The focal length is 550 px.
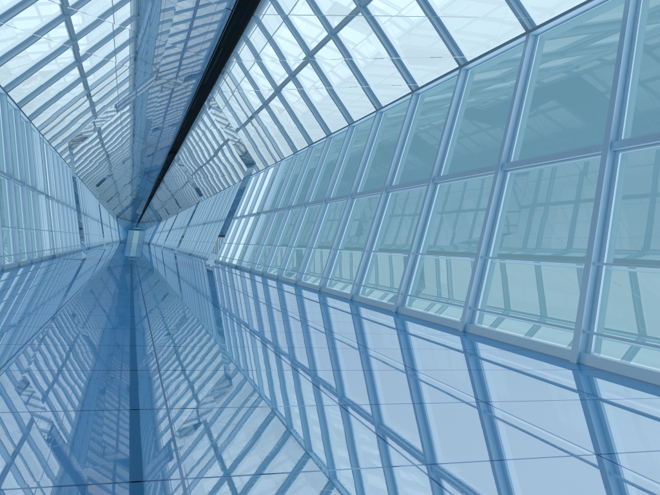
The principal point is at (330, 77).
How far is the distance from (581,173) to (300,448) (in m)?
49.4

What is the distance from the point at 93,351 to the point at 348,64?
6.05 meters

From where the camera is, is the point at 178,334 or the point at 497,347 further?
the point at 497,347

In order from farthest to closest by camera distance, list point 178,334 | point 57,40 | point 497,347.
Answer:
point 57,40 > point 497,347 > point 178,334

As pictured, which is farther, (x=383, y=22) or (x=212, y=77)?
(x=212, y=77)

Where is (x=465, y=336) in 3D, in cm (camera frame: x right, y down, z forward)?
(165, 316, 666)

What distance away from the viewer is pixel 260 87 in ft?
34.0

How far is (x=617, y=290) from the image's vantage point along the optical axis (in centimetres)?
4439

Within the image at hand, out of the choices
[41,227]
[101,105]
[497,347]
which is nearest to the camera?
[497,347]

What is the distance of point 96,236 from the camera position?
124 ft

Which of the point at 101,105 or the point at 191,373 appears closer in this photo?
the point at 191,373

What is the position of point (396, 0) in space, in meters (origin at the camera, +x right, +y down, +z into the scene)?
(0.82, -0.95, 6.75)

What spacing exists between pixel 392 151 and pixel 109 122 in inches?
942

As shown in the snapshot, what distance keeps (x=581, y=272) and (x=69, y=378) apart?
4756 cm

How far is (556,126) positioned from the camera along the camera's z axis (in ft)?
155

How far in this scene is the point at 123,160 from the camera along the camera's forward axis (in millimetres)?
22079

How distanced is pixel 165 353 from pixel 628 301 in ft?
165

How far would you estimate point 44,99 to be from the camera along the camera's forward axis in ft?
47.8

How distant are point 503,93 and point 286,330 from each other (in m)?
42.7

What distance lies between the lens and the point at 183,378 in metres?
3.69

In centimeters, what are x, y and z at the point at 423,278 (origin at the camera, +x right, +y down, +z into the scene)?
(580, 1253, 3396)

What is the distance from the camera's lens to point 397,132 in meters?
38.0

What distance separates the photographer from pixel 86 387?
3295 mm
